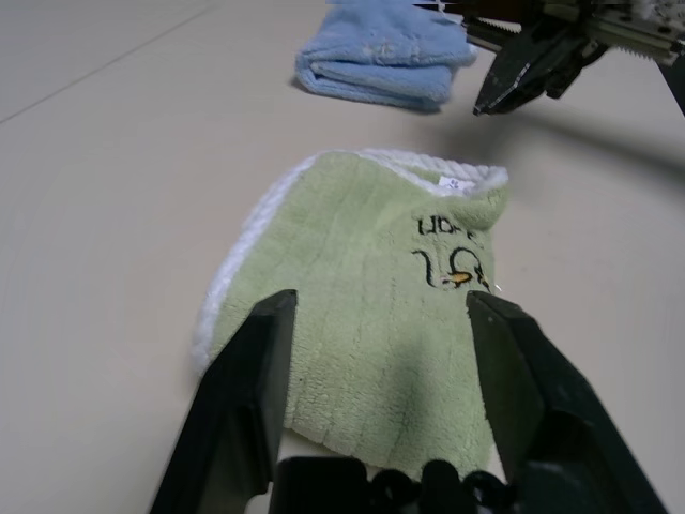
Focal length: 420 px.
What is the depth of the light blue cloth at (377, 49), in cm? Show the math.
Physical size: about 15.1 cm
Endpoints: (310, 39), (470, 63)
Size in the image = sqrt((470 - 310)^2 + (63 - 39)^2) = 162 px
Distance = focal length * physical size / size in the image = 420 * 15.1 / 162 = 39.1 cm
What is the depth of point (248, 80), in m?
0.42
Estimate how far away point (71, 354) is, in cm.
21.3
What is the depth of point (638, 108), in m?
0.42
